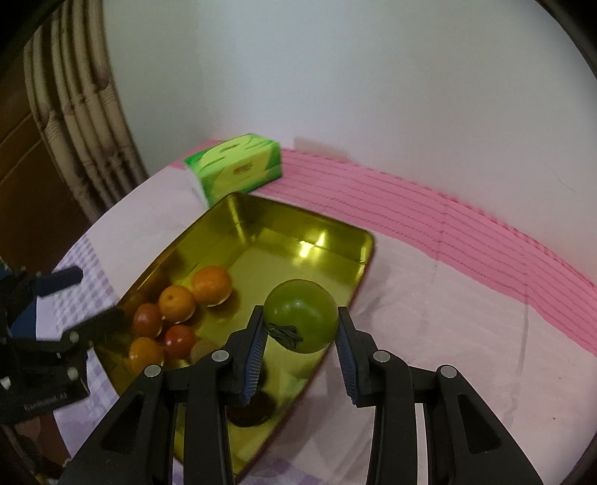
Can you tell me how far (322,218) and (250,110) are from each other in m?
0.35

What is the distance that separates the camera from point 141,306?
0.580 ft

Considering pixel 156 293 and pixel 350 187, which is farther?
pixel 350 187

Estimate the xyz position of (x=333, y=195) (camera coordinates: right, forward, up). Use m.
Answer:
(0.047, 0.318, 0.082)

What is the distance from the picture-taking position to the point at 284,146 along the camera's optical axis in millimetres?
428

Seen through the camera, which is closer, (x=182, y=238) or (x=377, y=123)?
(x=182, y=238)

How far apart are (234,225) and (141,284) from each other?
13.4cm

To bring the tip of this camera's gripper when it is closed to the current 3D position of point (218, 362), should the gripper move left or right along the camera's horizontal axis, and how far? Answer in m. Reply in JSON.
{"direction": "left", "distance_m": 0.030}

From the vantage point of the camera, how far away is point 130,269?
24.5 cm

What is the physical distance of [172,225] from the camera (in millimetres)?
296

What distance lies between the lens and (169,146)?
2.164ft

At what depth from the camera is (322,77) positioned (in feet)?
0.94

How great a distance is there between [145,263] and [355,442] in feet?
0.99

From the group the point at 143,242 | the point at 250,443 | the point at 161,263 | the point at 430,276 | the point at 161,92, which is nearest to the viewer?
the point at 250,443

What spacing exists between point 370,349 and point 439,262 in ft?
0.65

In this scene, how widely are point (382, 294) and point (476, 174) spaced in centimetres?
24.8

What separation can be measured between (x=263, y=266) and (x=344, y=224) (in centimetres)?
9.4

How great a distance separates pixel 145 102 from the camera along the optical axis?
1.810ft

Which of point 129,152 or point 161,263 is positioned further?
point 129,152

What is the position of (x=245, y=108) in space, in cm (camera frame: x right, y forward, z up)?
(-11.4, 40.5, 30.4)

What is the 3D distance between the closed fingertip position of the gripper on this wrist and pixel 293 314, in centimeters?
3.7

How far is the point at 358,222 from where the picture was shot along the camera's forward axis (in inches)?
10.89

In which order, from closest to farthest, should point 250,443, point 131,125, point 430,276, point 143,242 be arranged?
point 250,443 → point 430,276 → point 143,242 → point 131,125

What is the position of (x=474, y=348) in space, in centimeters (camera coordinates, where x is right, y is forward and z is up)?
(16.7, 15.9, -9.1)

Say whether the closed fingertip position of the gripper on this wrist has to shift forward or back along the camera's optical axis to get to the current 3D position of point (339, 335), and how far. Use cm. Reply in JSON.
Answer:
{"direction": "back", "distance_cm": 3.1}

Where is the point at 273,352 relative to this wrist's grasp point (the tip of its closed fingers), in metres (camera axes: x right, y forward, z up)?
(-0.023, 0.049, -0.046)

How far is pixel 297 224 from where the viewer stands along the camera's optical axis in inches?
9.46
